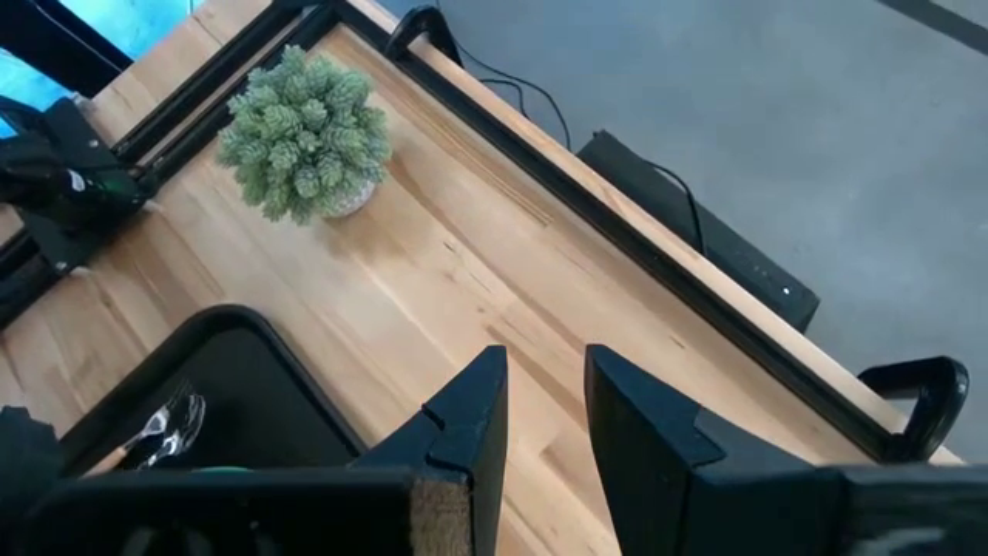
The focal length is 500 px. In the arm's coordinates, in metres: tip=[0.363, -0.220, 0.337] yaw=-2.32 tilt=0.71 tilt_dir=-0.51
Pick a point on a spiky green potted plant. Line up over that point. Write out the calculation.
Spiky green potted plant: pixel (303, 141)
Going straight down, the gripper lands at: (595, 429)
Gap right in the picture ≈ -0.224 m
Gap up in the picture ≈ 0.225 m
Picture right, in the arm's axes = (cos(yaw), sin(yaw)) = (cos(-2.32), sin(-2.32)) = (-0.681, -0.732)
Picture up, in the arm's axes = (-sin(yaw), cos(yaw)) = (0.732, -0.681)
Move = gap right × picture right + gap up × picture up = -0.224 × (-0.681, -0.732) + 0.225 × (0.732, -0.681) = (0.317, 0.011) m
Target = tip + move = (0.363, -0.220) + (0.317, 0.011) = (0.680, -0.209) m
Distance to move = √(0.317² + 0.011²) = 0.317 m
Lined up before moving (within 0.02 m)? 0.317 ≥ 0.02, so no
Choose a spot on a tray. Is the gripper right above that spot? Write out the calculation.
Tray: pixel (275, 425)
Going straight down, the gripper lands at: (595, 429)
Gap right in the picture ≈ -0.298 m
Gap up in the picture ≈ 0.004 m
Picture right, in the arm's axes = (cos(yaw), sin(yaw)) = (cos(-2.32), sin(-2.32)) = (-0.681, -0.732)
Picture up, in the arm's axes = (-sin(yaw), cos(yaw)) = (0.732, -0.681)
Move = gap right × picture right + gap up × picture up = -0.298 × (-0.681, -0.732) + 0.004 × (0.732, -0.681) = (0.206, 0.215) m
Target = tip + move = (0.363, -0.220) + (0.206, 0.215) = (0.569, -0.005) m
Distance to move = √(0.206² + 0.215²) = 0.298 m
Lined up (within 0.02 m)? 0.298 ≥ 0.02, so no
